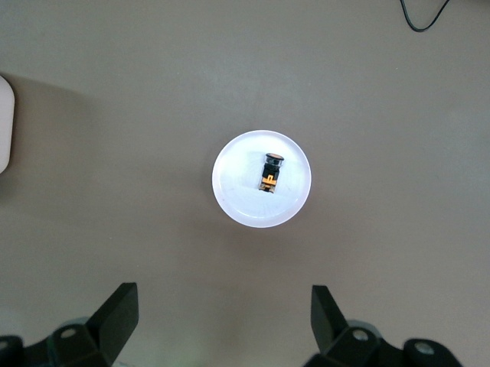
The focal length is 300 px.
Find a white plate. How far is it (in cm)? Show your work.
Pixel: (253, 206)
Opposite edges: (212, 178), (310, 178)
Size in pixels = 310 - 212 = 98 px
Real size: about 18.4 cm
Distance from the camera = focal length * real size / size in pixels = 300 * 18.4 / 98 = 56.3 cm
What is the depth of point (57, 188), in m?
0.58
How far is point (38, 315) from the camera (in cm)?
62.9
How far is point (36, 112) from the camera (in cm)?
55.1
